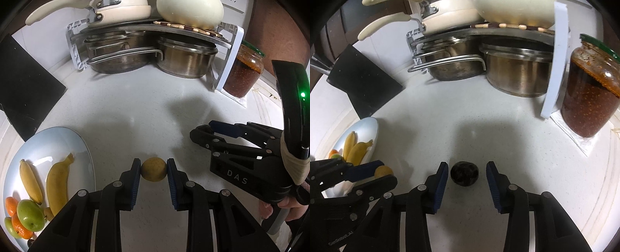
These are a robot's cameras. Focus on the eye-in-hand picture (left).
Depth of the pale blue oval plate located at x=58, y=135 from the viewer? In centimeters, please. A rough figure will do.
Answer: Maybe 15 centimeters.
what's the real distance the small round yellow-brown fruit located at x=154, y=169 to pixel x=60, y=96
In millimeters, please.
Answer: About 286 millimeters, straight-line.
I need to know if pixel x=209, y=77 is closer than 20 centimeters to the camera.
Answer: no
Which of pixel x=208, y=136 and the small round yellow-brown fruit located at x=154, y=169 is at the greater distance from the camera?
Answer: The more distant is pixel x=208, y=136.
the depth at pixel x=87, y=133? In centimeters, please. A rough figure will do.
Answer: Pixel x=87, y=133 sits about 18 centimeters away.
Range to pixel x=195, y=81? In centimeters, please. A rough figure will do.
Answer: Maybe 27 centimeters.
